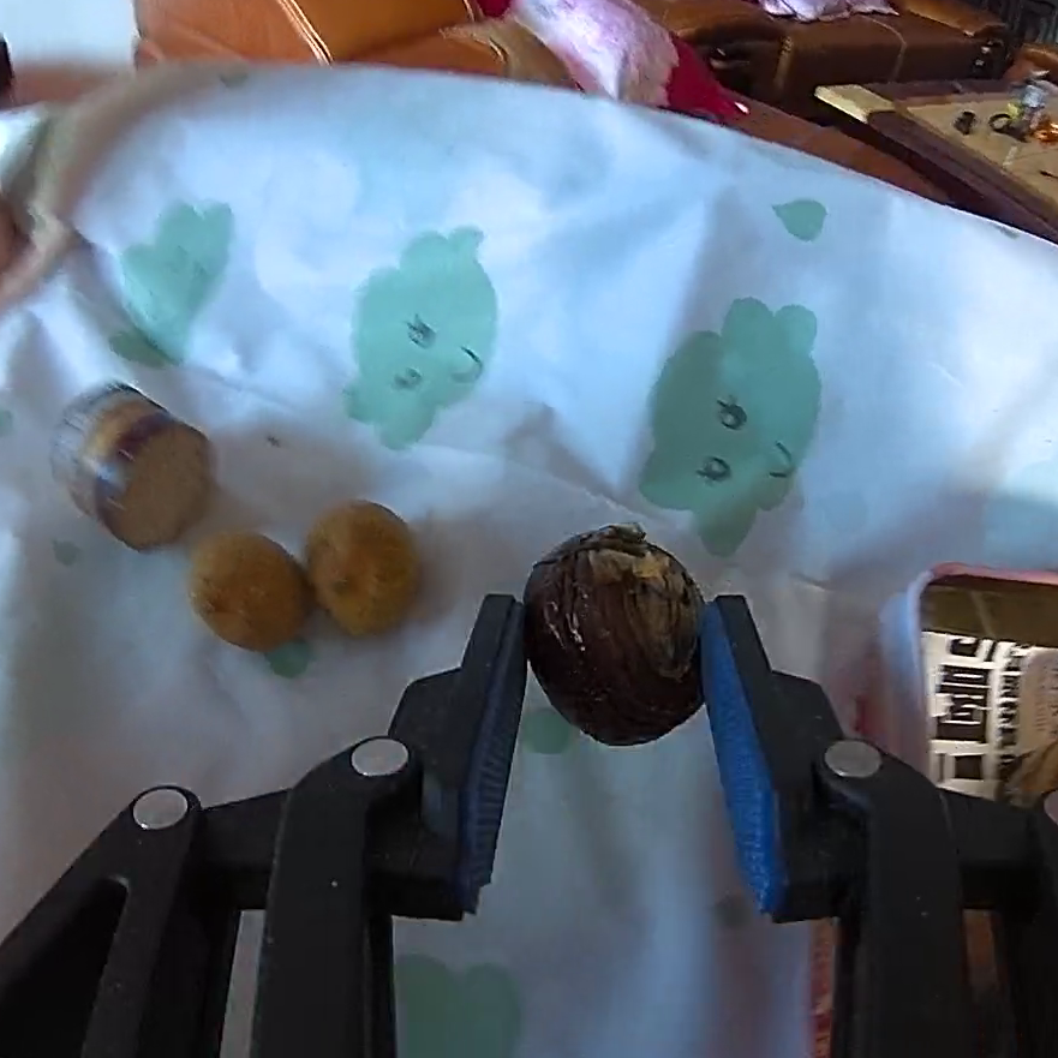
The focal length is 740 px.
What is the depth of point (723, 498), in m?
0.194
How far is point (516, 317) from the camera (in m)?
0.206
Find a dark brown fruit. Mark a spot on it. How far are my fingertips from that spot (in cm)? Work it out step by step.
Where the fingertips would meet: pixel (613, 631), depth ~ 12.9 cm
Dark brown fruit: pixel (615, 640), depth ~ 10.9 cm
Forward = object depth - fingertip depth = 10.9 - 12.9 = -2.0 cm
Right of the fingertips ~ 0.0 cm
Down from the fingertips ~ -0.4 cm
Distance = sqrt(forward**2 + right**2 + down**2) = sqrt((-2.0)**2 + 0.0**2 + (-0.4)**2) = 2.0 cm
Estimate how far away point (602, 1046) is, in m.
0.103
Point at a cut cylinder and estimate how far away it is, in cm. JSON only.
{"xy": [135, 466], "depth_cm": 15.5}
